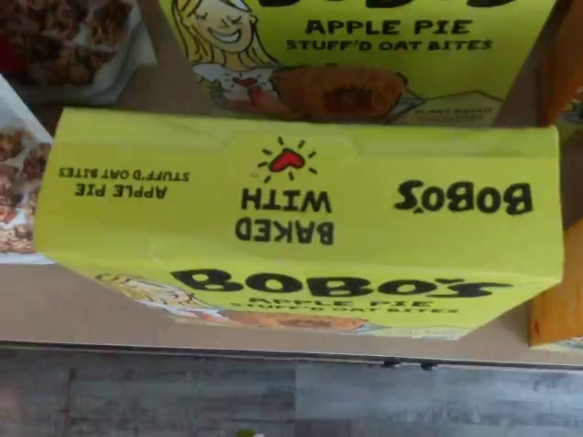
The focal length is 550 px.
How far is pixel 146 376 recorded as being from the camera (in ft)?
3.335

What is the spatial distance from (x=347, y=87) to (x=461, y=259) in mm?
138

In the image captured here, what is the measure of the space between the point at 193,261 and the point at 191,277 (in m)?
0.015

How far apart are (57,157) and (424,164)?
11.1 cm

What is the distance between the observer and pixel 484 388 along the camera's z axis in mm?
955

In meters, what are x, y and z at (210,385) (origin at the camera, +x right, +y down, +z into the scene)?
(-0.161, 0.285, 1.001)

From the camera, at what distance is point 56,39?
28.7 centimetres

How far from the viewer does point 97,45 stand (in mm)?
302

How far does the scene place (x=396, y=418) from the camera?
95.6cm

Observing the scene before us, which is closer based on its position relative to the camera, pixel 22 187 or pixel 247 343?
pixel 22 187

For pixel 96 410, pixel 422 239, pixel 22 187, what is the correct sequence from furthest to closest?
pixel 96 410, pixel 22 187, pixel 422 239

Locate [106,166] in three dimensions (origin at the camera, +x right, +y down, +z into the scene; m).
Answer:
(-0.059, -0.019, 0.168)

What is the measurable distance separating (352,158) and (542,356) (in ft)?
0.618

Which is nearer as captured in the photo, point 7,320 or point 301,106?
point 301,106

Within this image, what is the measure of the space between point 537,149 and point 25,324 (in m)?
0.284

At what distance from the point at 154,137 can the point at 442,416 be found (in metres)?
0.904

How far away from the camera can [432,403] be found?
95.7 cm

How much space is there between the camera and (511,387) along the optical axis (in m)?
0.952

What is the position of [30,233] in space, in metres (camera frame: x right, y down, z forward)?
(-0.137, 0.003, 0.281)

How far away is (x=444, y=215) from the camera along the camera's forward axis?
0.508ft

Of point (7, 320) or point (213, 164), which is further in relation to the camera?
point (7, 320)

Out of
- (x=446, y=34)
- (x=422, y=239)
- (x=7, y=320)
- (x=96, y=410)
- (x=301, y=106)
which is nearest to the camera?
(x=422, y=239)

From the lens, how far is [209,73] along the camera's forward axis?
268 millimetres
